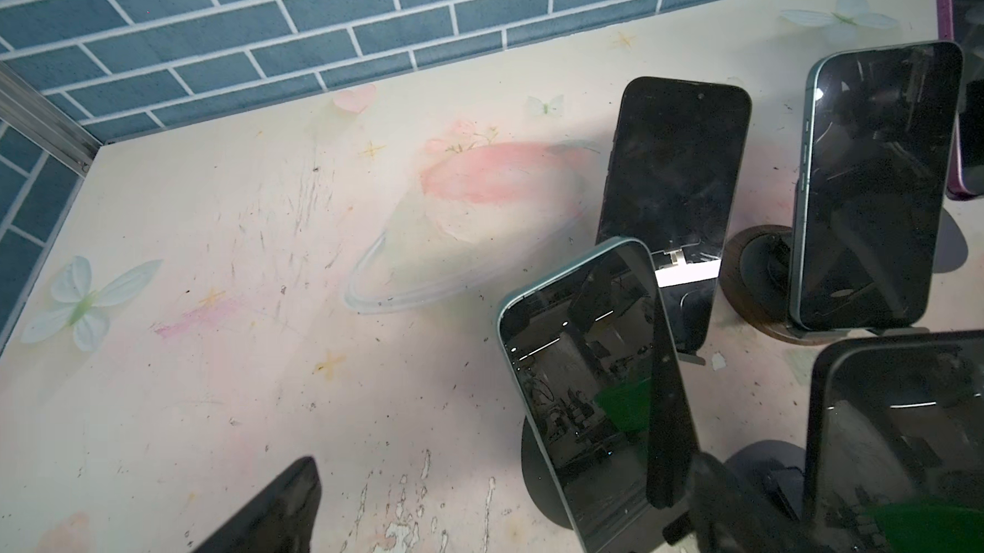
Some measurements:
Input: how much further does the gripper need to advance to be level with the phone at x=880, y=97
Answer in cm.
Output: About 14.9 centimetres.
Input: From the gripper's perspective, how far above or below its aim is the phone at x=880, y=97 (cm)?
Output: Up by 7.0 centimetres.
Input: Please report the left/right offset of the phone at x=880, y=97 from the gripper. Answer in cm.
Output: Right by 20.6 centimetres.
